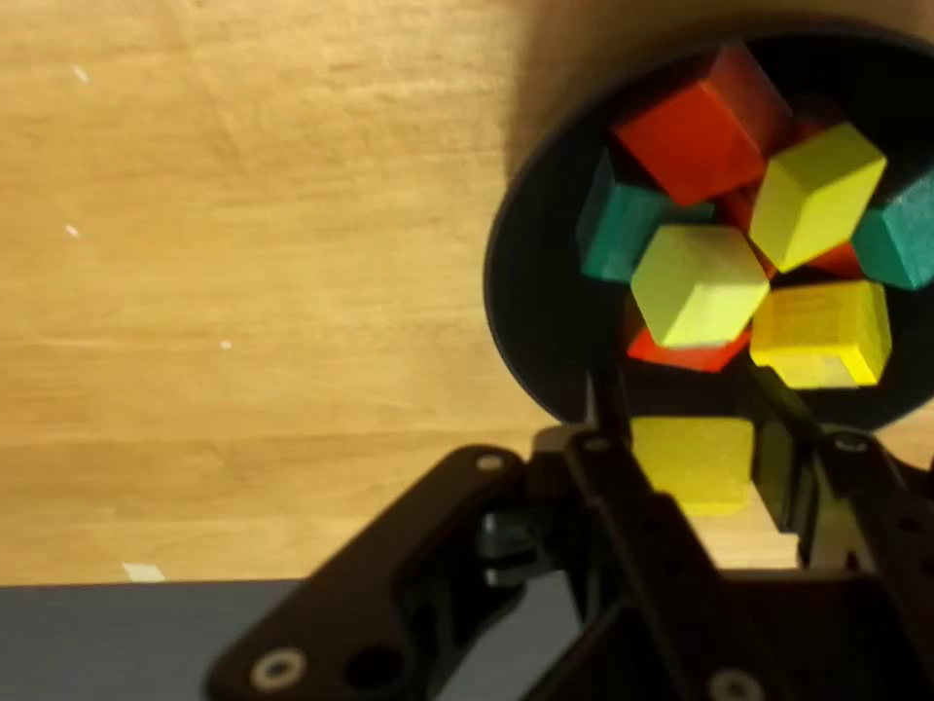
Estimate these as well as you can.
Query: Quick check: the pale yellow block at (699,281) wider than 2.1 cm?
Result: Yes
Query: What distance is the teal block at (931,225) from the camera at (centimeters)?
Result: 22.2 cm
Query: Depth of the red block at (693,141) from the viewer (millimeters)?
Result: 209 mm
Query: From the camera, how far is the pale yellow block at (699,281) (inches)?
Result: 8.9 in
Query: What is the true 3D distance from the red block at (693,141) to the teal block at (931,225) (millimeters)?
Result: 81 mm
